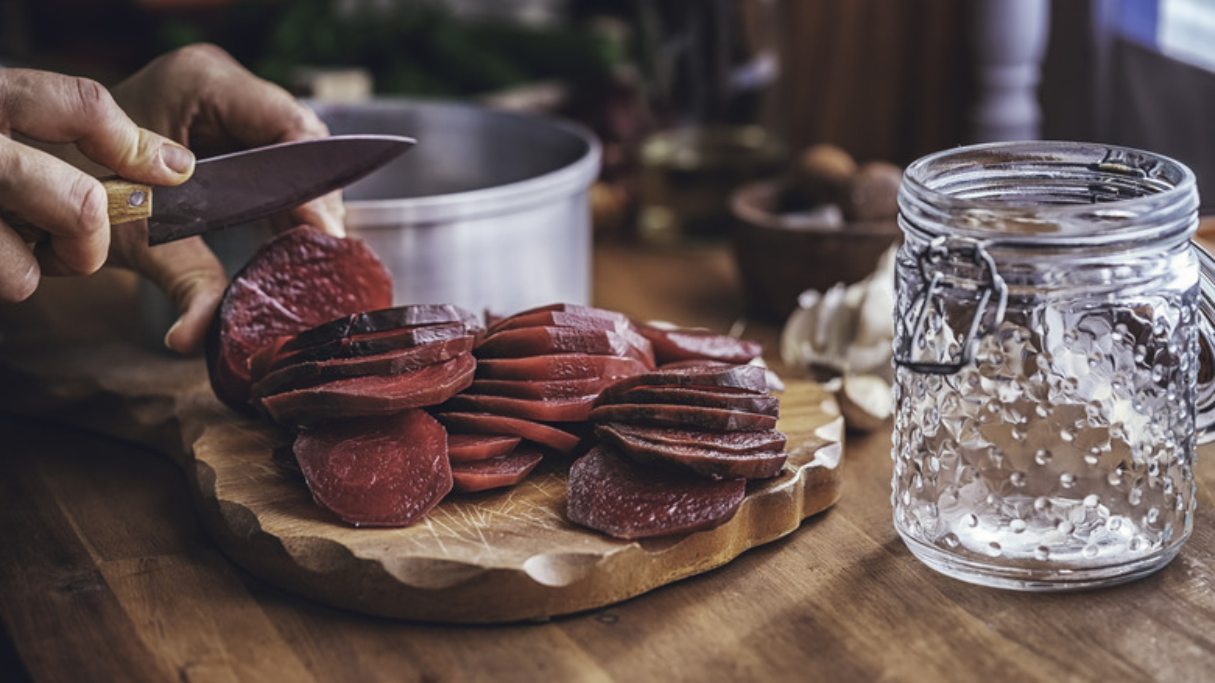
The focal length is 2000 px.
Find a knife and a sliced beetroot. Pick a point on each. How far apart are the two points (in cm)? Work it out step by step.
Knife: at (245, 186), depth ≈ 75.5 cm
Sliced beetroot: at (360, 365), depth ≈ 69.1 cm
Offset in the image plane ≈ 8.4 cm
Depth offset = 75.5 - 69.1 = 6.4 cm
Straight-line distance = √(offset in the image plane² + depth offset²) = √(8.4² + 6.4²) = 10.6 cm
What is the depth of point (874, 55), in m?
1.144
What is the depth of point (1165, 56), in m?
1.005
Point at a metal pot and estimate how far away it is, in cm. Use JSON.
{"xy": [475, 203], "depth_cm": 82.0}
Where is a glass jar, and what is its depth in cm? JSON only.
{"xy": [1047, 364], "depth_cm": 65.1}
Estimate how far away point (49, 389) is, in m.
0.834
